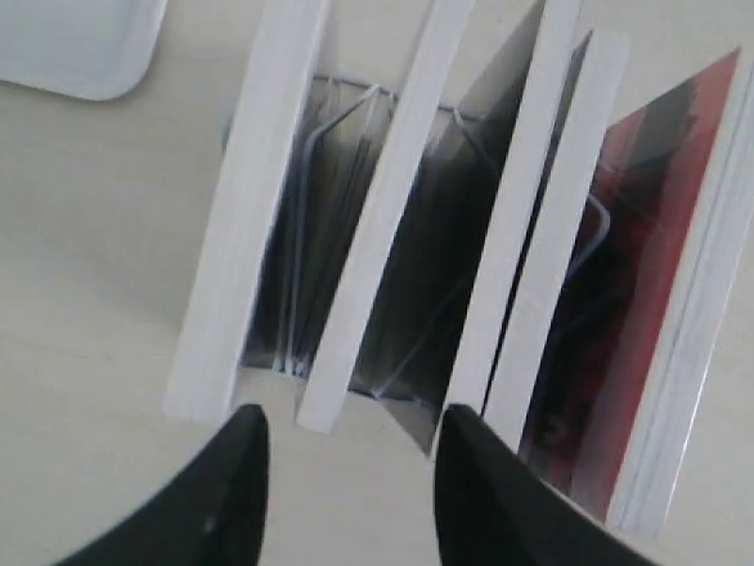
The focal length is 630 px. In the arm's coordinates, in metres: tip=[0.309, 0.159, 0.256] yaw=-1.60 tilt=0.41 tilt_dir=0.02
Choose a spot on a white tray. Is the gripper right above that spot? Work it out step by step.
White tray: pixel (75, 48)
Spot straight below the gripper: (358, 407)
Offset right in the picture: about -0.182 m
Offset up in the picture: about 0.189 m
Picture right, in the arm's axes = (cos(yaw), sin(yaw)) = (cos(-1.60), sin(-1.60)) = (-0.029, -1.000)
Picture up, in the arm's axes = (-sin(yaw), cos(yaw)) = (1.000, -0.029)
Move = offset right * picture right + offset up * picture up = -0.182 * (-0.029, -1.000) + 0.189 * (1.000, -0.029) = (0.194, 0.177) m
Target = tip + move = (0.309, 0.159) + (0.194, 0.177) = (0.503, 0.336) m
Length of the move = sqrt(0.194^2 + 0.177^2) = 0.263 m
Lined up (within 0.02 m)? 0.263 >= 0.02, so no
